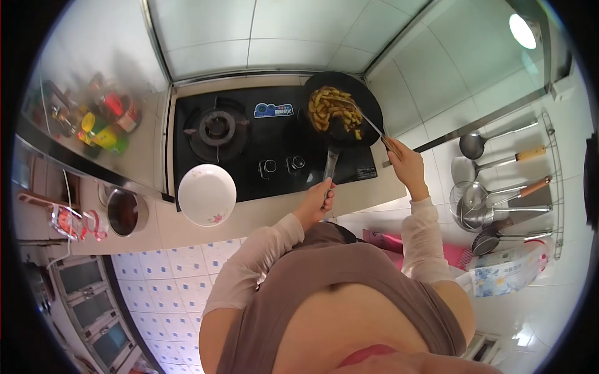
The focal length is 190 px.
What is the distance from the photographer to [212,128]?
551 mm

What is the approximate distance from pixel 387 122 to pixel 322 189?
1.752ft

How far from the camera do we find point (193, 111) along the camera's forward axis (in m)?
0.542

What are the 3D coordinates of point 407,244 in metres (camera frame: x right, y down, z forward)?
(0.249, 0.146, 0.414)

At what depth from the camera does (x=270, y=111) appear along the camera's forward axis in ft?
2.122

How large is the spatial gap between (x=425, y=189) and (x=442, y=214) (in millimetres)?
353

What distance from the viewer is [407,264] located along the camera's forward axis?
1.275 feet

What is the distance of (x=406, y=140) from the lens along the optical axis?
717mm

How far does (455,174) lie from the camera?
0.483 metres

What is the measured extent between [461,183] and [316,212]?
479 millimetres

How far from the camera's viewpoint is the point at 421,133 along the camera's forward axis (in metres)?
0.651

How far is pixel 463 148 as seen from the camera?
449 millimetres

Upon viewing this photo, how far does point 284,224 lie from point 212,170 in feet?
0.921

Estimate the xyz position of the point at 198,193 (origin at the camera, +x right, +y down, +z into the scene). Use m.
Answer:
(-0.336, 0.024, 0.531)

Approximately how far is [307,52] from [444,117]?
22.54 inches

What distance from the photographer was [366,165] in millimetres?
720

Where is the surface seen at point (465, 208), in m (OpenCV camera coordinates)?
(0.488, 0.071, 0.440)
